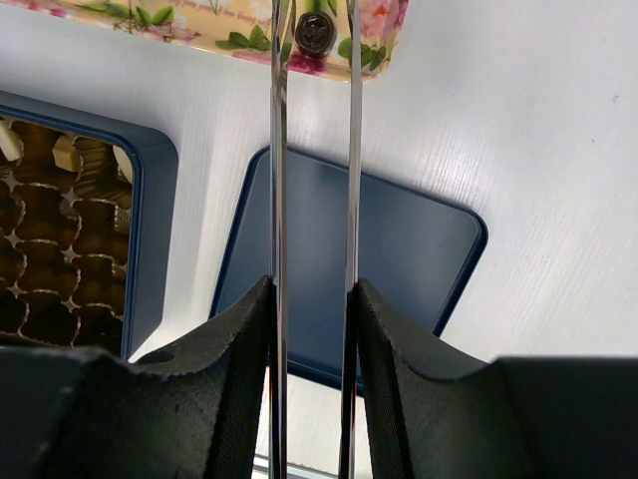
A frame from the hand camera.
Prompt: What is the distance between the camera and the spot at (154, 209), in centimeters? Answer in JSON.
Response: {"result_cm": 27.3}

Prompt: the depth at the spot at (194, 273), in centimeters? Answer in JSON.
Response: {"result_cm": 32.7}

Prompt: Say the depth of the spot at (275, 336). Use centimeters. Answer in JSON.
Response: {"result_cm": 12.9}

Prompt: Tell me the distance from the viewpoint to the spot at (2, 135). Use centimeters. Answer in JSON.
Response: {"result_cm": 27.3}

